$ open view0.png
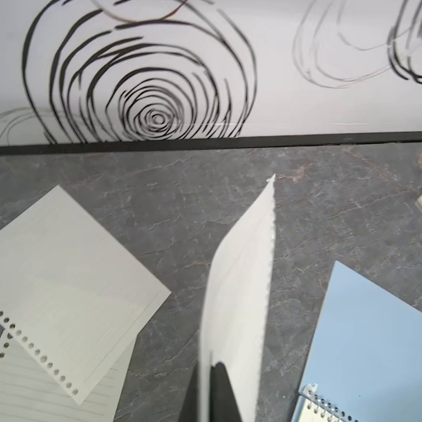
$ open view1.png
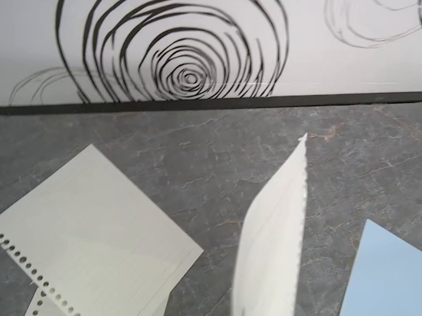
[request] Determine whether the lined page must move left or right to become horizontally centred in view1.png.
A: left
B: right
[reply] B
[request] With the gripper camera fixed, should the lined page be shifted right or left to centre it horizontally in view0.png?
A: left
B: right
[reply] B
